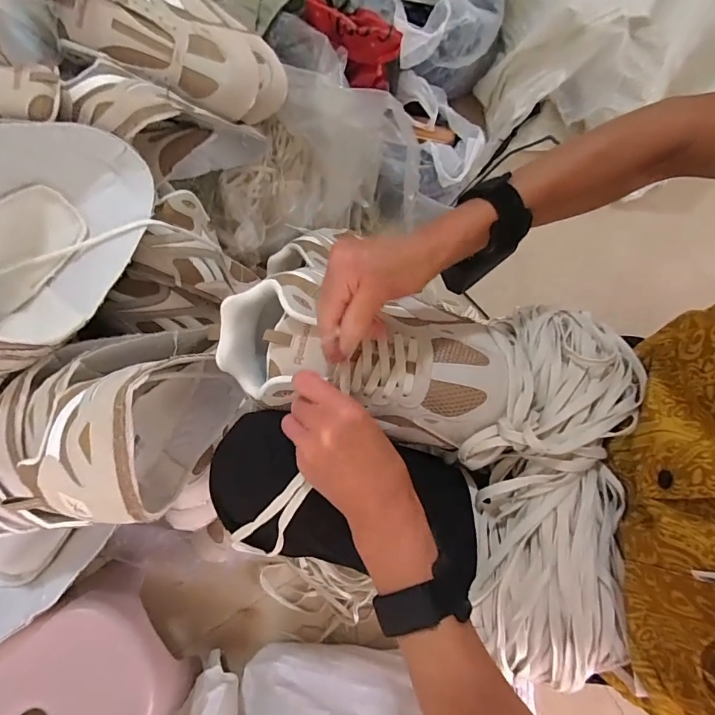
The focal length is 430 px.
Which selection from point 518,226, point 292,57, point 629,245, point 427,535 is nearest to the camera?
point 427,535

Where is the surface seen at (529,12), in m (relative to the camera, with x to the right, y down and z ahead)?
(0.318, -0.640, 0.789)

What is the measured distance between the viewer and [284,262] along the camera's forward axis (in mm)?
638

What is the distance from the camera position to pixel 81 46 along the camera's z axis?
0.477 metres

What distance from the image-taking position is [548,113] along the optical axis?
2.637 feet

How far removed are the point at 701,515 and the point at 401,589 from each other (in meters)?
0.184

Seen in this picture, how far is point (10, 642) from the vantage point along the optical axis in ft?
1.568

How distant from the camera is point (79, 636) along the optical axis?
50.8cm

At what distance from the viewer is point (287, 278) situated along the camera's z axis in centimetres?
38.2

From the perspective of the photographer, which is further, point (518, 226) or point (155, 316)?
point (155, 316)

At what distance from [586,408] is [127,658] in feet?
1.956

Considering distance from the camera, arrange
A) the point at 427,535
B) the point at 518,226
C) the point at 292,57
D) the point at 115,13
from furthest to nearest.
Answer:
the point at 292,57
the point at 115,13
the point at 518,226
the point at 427,535

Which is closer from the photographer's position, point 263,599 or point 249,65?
point 249,65

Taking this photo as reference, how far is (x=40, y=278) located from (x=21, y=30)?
0.315m

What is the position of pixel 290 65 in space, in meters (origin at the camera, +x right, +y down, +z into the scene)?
(-0.099, -0.434, 0.634)

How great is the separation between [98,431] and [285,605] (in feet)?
1.596

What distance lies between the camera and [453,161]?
727 millimetres

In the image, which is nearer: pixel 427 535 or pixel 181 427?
pixel 427 535

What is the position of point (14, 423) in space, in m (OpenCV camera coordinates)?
(-0.303, 0.058, 0.377)

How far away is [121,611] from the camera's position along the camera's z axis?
53.0 centimetres

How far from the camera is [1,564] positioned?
0.514 meters

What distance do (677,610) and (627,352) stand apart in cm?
20.3

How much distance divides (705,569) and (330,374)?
0.259 metres
